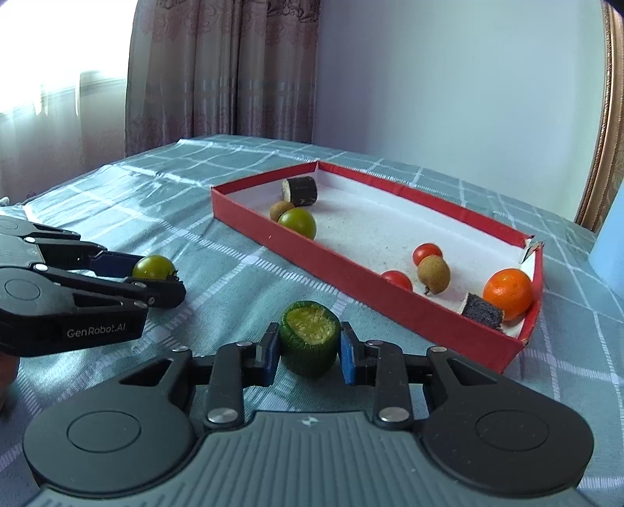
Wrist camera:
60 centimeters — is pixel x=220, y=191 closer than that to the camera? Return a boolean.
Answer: True
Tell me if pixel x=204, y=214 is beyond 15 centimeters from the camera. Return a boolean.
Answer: True
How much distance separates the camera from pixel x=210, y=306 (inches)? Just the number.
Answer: 7.8
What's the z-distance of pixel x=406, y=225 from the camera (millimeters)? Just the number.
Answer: 324
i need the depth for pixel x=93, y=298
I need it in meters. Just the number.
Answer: 0.105
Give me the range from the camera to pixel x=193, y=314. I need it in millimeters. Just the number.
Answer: 190
